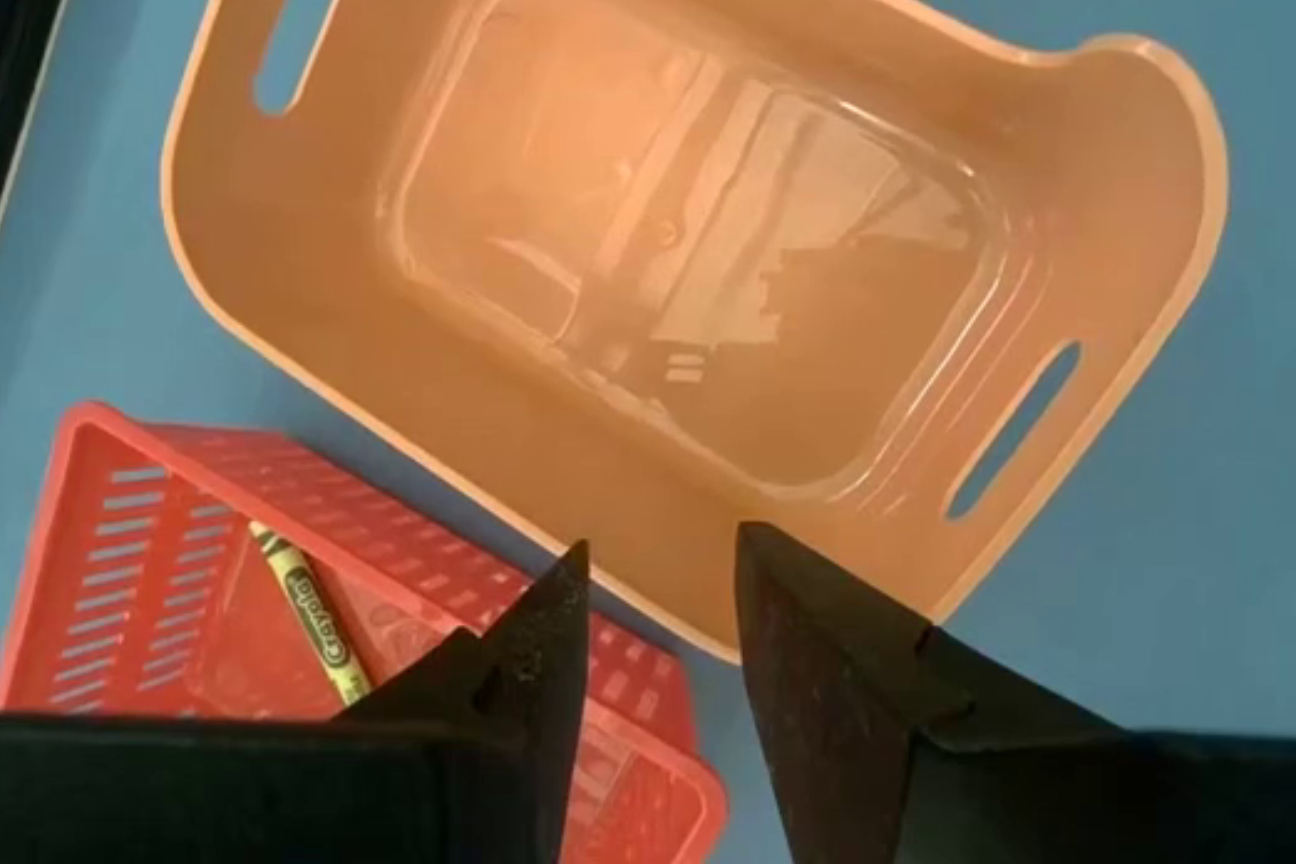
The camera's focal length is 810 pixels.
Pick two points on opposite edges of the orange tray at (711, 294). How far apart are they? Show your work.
True size ≈ 16.2 cm
Opposite edges: (163, 169), (1125, 391)
Size in the image = √((1125 - 163)² + (391 - 169)²) = 987 px
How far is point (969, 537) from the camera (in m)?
0.122
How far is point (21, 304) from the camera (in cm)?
24.5
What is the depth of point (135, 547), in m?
0.201
